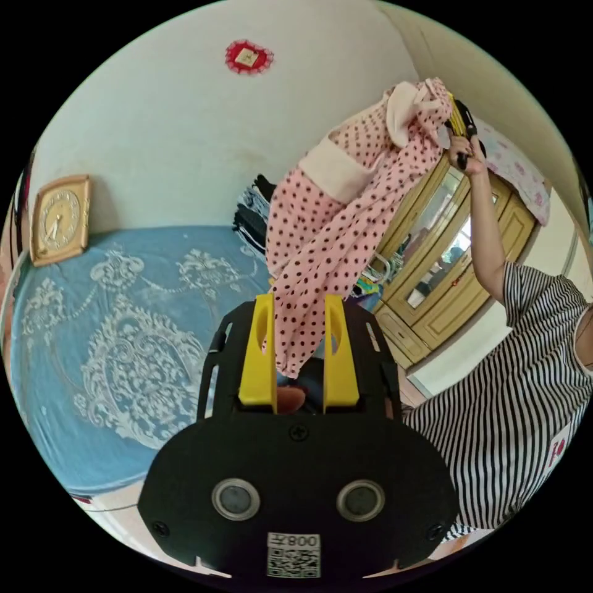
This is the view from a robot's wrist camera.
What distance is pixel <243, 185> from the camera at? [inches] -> The camera is 40.9 in from pixel <243, 185>.
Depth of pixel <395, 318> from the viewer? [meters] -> I'd say 1.846 m.
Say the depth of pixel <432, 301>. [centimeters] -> That's 152.1 cm.
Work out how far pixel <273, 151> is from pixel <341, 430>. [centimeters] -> It comes to 147.2 cm.
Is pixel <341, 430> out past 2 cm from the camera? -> yes
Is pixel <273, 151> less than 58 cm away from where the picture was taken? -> no
